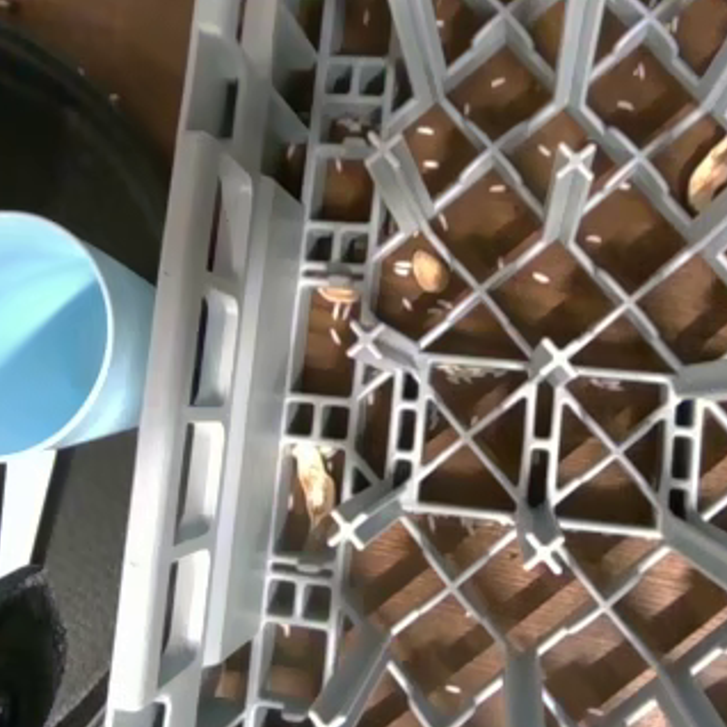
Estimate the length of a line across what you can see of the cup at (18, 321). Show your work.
True size ≈ 7.6 cm
Opposite edges: (2, 459), (32, 217)
Size in the image = √((32 - 2)² + (459 - 217)²) = 244 px
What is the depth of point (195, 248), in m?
0.210
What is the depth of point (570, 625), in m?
0.261
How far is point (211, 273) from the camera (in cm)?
22.0
